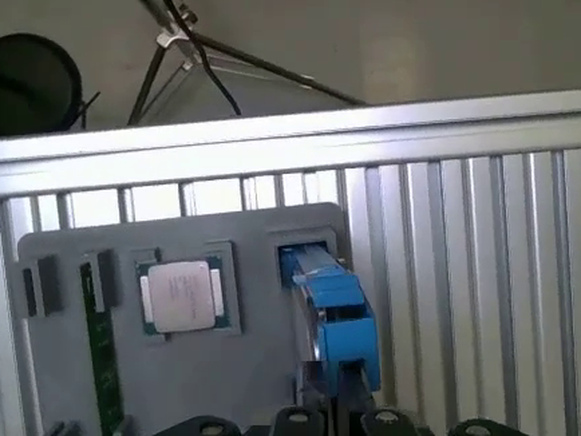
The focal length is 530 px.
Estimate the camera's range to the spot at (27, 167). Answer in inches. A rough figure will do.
13 in.
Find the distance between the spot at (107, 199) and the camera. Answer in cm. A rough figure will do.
34 cm.
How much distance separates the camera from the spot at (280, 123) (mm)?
340 mm.
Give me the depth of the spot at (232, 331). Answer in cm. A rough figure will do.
33 cm.
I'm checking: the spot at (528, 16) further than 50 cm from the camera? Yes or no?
Yes.
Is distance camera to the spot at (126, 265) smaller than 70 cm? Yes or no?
Yes.
